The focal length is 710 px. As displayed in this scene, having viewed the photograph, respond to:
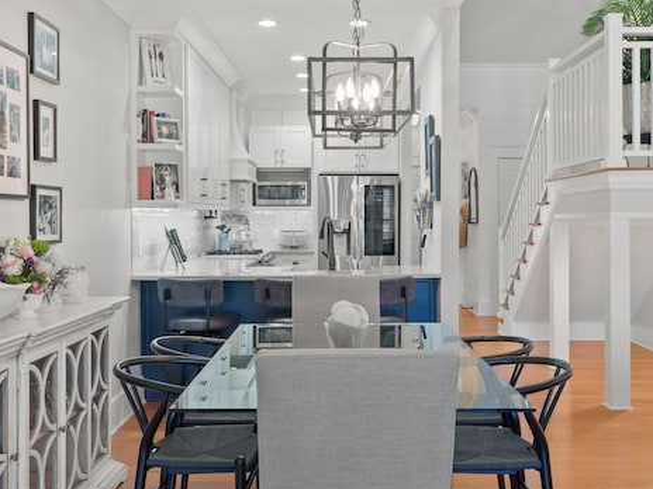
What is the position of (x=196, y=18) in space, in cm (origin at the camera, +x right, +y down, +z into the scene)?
(-96, -167, 521)

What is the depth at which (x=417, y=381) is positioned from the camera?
1.64 meters

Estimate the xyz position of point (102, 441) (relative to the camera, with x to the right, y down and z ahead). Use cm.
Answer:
(-105, 92, 336)

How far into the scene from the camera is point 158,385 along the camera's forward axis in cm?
247

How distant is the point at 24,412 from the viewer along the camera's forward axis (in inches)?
97.3

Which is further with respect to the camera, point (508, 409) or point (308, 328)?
point (308, 328)

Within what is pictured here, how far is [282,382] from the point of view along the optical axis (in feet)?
5.38

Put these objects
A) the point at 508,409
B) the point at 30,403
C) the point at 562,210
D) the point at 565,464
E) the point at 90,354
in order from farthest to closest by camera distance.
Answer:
the point at 562,210, the point at 565,464, the point at 90,354, the point at 30,403, the point at 508,409

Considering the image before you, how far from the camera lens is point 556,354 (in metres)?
5.89

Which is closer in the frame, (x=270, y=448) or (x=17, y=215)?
(x=270, y=448)

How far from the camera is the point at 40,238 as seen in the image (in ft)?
11.2

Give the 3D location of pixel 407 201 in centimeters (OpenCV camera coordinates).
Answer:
(96, -51, 838)

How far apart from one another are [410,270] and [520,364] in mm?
2305

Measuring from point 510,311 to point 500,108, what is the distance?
3.00 meters

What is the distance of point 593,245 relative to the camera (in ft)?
21.1

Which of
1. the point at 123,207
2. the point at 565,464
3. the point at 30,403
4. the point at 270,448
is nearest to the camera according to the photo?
the point at 270,448

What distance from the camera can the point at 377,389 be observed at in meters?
1.64

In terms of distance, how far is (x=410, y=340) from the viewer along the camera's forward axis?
10.5ft

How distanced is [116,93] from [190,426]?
2543 mm

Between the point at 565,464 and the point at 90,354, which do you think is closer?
the point at 90,354

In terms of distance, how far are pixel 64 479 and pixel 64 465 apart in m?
0.06

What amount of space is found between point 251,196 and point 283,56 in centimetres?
230

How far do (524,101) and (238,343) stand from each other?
6.82 meters
